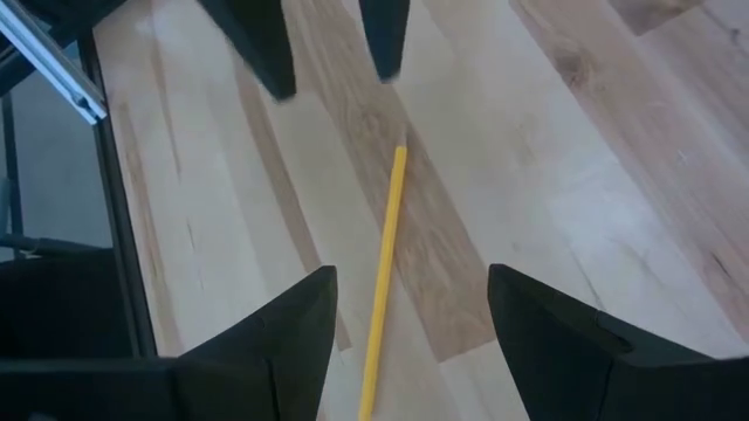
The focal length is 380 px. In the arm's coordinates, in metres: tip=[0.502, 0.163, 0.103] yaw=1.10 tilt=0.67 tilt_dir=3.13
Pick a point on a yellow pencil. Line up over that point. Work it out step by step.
Yellow pencil: pixel (402, 152)
Where the gripper would land: (461, 289)
Offset right in the picture ≈ -0.031 m
Offset up in the picture ≈ 0.082 m
Picture right, in the arm's axes = (cos(yaw), sin(yaw)) = (cos(1.10), sin(1.10)) = (0.454, 0.891)
Picture up, in the arm's axes = (-sin(yaw), cos(yaw)) = (-0.891, 0.454)
Move = offset right × picture right + offset up × picture up = -0.031 × (0.454, 0.891) + 0.082 × (-0.891, 0.454) = (-0.087, 0.010) m
Goal = tip + move = (0.502, 0.163) + (-0.087, 0.010) = (0.415, 0.173) m
Distance to move = √((-0.087)² + 0.010²) = 0.088 m
Lined up already (within 0.02 m)? 0.088 ≥ 0.02, so no
